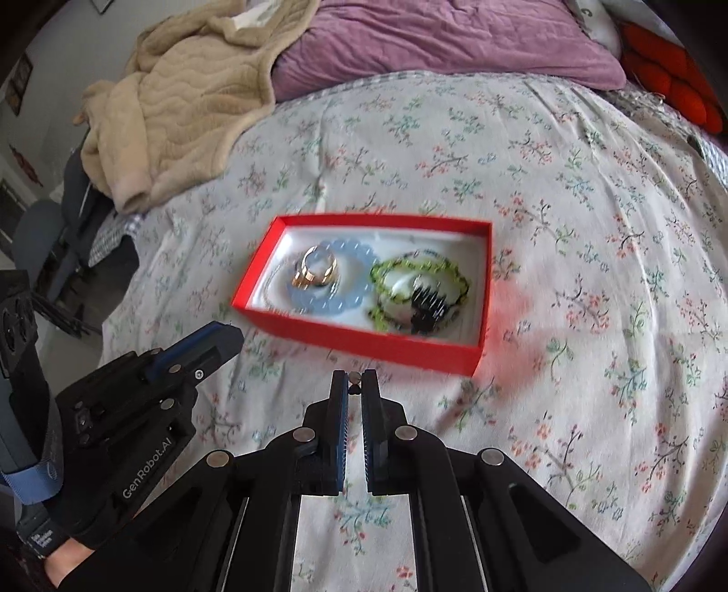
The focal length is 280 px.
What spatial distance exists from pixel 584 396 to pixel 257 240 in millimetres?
353

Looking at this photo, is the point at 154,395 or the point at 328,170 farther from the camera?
the point at 328,170

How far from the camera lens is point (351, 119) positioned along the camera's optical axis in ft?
1.062

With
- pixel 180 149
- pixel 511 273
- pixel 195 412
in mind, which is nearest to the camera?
pixel 511 273

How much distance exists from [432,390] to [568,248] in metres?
0.174

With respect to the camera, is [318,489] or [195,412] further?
[195,412]

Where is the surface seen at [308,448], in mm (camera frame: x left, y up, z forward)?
(14, -41, 73)

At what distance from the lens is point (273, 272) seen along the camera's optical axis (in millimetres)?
231

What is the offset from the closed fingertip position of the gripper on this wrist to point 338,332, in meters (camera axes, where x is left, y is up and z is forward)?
(0.012, 0.021, 0.046)

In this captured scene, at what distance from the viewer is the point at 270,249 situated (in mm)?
235

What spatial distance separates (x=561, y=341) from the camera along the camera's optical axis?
16.1cm

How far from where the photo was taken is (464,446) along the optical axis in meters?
0.156

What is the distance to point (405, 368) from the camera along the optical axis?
196 millimetres

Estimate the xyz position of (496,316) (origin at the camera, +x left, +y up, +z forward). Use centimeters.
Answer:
(-10.7, -0.6, 19.5)

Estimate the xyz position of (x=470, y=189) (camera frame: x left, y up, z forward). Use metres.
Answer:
(-0.116, 0.120, 0.249)

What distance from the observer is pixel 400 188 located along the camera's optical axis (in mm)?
282

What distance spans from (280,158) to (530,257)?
1.138ft

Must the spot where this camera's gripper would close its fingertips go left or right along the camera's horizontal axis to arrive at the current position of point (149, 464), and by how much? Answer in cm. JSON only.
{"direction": "left", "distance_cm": 8.2}

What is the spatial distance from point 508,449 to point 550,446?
3.0cm

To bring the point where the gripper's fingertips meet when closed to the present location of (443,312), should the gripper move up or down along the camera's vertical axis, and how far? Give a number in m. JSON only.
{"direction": "up", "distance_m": 0.034}

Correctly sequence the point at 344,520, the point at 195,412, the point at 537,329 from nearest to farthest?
the point at 344,520 < the point at 537,329 < the point at 195,412

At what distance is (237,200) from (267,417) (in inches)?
13.34

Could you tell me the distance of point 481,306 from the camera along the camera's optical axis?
160 mm

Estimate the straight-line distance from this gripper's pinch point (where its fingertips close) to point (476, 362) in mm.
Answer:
74

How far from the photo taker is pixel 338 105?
355 mm

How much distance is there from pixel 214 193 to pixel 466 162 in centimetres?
39.4

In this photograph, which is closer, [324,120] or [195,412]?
[195,412]
